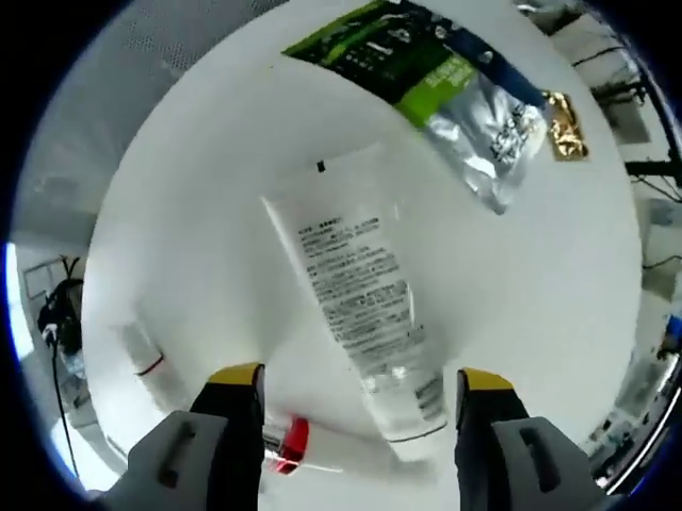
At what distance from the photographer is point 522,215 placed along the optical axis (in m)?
0.11

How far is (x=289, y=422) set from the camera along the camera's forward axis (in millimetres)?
126

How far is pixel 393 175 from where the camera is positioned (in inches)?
4.01

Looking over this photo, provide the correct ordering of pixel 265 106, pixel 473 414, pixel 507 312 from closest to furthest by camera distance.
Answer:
pixel 473 414 < pixel 265 106 < pixel 507 312

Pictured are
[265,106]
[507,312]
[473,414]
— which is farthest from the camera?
[507,312]

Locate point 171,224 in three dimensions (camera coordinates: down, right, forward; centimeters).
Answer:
(-2.5, -11.0, 10.0)

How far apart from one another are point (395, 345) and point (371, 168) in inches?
3.23

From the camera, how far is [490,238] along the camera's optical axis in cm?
11.0

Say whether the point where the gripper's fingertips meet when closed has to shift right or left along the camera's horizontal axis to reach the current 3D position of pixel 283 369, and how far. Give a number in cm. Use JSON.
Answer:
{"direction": "left", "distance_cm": 5.3}

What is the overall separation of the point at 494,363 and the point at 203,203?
211 millimetres

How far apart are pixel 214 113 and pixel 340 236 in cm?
10.7

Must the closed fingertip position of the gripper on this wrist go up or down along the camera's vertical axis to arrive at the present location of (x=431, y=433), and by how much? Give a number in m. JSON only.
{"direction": "down", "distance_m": 0.043}

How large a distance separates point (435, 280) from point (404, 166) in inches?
2.36

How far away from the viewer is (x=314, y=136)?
9.7 cm

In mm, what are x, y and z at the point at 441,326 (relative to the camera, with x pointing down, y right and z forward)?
(34, 49, 118)

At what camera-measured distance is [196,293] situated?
10.9 centimetres

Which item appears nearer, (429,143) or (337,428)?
(429,143)

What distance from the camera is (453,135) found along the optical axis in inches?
3.78

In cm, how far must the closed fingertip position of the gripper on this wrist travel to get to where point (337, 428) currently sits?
6.6

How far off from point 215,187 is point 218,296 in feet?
0.20

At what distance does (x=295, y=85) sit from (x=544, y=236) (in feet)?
0.58

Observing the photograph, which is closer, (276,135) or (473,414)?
(473,414)

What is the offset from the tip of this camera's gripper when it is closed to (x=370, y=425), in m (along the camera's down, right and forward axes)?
(0.058, 0.000, 0.004)

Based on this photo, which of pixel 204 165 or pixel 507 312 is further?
pixel 507 312

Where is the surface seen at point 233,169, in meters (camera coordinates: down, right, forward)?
(-0.050, -0.063, 0.097)

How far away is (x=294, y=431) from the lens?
113 mm

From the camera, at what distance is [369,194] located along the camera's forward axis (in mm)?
102
